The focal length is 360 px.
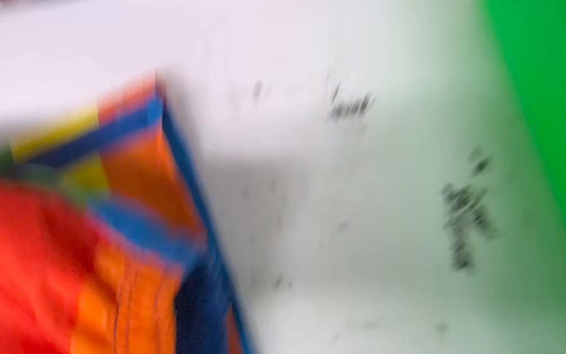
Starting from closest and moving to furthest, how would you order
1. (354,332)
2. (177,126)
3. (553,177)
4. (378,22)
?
(354,332), (553,177), (177,126), (378,22)

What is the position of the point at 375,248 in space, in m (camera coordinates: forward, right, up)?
(0.216, 0.051, -0.040)

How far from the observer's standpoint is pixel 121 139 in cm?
24.3

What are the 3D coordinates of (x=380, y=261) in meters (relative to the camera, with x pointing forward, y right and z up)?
(0.213, 0.053, -0.046)

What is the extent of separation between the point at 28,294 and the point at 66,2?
0.788ft

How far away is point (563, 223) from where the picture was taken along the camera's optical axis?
0.22m

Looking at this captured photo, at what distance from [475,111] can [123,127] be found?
226 mm

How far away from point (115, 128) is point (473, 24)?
248 mm

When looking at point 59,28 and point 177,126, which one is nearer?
point 177,126

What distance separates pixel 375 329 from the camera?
198 millimetres

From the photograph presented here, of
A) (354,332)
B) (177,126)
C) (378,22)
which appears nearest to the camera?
(354,332)

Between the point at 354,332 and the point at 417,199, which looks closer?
the point at 354,332

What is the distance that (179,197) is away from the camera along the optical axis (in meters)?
0.22

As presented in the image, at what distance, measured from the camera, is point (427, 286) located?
0.680 ft

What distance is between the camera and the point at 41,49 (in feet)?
0.93

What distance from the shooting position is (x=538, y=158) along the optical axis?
0.23 metres

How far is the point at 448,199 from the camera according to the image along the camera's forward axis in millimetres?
227

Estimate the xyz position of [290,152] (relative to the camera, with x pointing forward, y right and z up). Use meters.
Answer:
(0.241, 0.002, 0.014)

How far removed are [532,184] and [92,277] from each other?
0.25 meters

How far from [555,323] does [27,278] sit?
27.7 centimetres

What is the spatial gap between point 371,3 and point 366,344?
0.22 meters

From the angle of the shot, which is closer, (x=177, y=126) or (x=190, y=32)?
(x=177, y=126)

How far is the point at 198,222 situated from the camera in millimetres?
216
